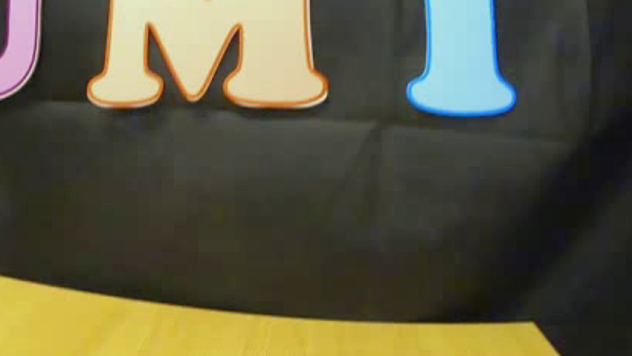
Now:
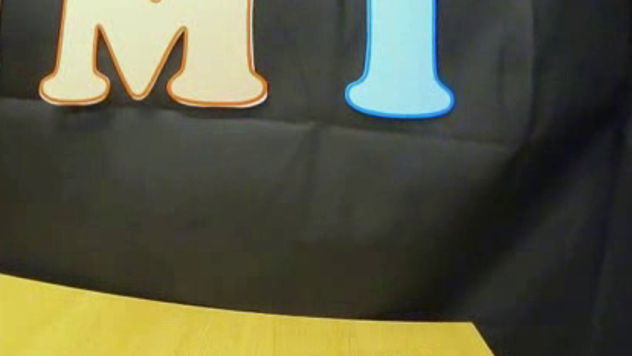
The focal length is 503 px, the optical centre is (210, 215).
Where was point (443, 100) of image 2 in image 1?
[505, 96]
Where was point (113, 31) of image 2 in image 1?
[164, 29]
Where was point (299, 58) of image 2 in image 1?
[358, 56]
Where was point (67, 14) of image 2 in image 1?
[115, 12]
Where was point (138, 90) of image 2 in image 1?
[193, 91]
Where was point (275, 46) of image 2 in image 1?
[333, 43]
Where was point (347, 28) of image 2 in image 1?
[405, 24]
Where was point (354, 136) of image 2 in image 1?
[417, 135]
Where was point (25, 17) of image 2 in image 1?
[68, 16]
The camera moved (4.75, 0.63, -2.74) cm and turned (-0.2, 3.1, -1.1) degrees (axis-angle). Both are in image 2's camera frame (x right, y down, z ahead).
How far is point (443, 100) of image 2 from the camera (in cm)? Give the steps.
Match in image 1: (505, 96)
Lens distortion: too large to triangulate
Depth by eye ~ 63.9 cm
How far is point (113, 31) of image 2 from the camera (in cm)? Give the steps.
Match in image 1: (164, 29)
Lens distortion: too large to triangulate
Depth by eye ~ 69.8 cm
